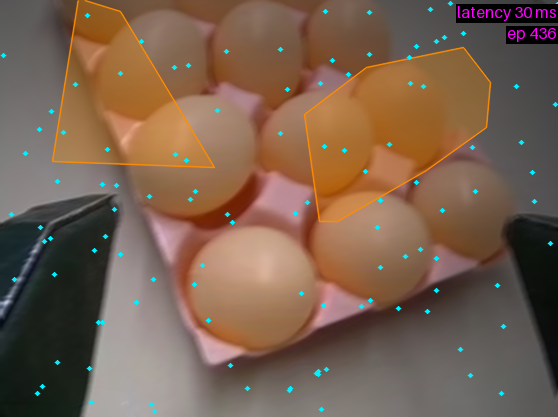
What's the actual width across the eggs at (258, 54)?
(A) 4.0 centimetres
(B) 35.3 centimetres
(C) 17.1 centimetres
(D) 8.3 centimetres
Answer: (A)
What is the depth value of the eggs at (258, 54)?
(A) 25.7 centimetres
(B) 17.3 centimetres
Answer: (A)
